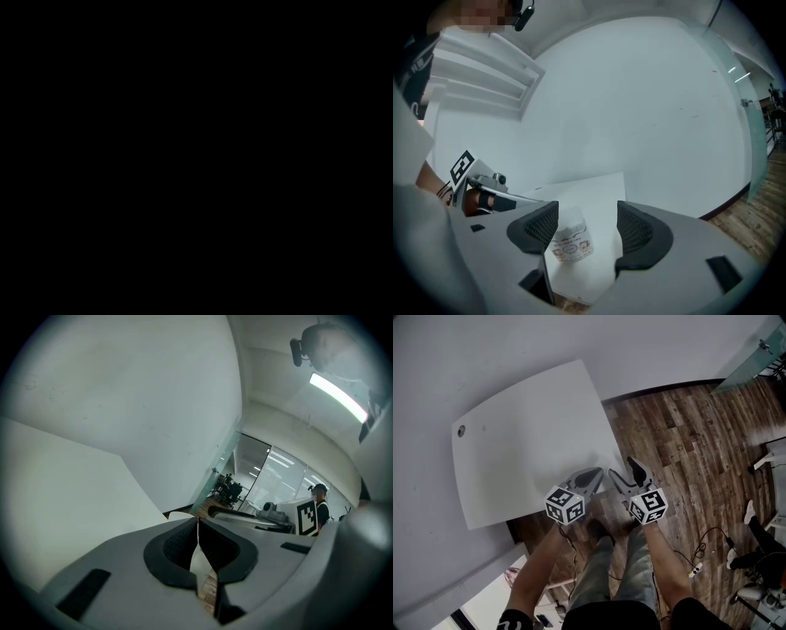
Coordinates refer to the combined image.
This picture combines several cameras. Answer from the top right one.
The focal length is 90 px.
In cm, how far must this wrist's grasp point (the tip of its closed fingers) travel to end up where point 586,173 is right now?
63.9

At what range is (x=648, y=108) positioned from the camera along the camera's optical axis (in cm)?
55.3

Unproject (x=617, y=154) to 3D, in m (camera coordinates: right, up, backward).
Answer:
(0.202, 0.005, -0.651)

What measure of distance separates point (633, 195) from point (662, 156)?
354 mm

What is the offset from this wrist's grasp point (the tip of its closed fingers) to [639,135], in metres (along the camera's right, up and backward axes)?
(0.356, 0.190, -0.485)

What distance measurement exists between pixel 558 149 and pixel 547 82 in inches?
30.06

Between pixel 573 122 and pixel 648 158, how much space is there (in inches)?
25.18

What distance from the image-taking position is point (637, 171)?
0.613 meters

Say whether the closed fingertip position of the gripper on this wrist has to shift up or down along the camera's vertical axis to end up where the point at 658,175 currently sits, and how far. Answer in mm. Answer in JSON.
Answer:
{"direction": "down", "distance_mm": 91}

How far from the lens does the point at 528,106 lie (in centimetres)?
91.5

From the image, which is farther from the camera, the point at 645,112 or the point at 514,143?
the point at 514,143

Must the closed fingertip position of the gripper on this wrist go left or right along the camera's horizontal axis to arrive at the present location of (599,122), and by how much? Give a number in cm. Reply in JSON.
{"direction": "right", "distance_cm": 8.0}

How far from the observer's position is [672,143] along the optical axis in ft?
1.703

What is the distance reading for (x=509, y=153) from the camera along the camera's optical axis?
77.7 centimetres

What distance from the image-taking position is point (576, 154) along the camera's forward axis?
75.3 cm

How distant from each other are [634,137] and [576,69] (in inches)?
32.51

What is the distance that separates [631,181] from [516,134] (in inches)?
49.81

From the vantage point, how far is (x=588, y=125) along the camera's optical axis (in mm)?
704

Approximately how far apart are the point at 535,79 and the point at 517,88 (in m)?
0.281

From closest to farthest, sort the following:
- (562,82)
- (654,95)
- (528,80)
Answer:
1. (654,95)
2. (562,82)
3. (528,80)

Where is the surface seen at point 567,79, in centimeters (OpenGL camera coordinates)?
(-20.7, 72.2, -73.0)

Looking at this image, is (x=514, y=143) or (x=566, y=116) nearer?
(x=566, y=116)

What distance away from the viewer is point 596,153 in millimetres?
699

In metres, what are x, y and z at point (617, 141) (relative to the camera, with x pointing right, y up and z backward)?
(0.205, 0.097, -0.643)

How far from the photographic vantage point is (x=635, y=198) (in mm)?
622

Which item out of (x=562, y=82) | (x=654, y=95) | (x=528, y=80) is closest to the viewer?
(x=654, y=95)
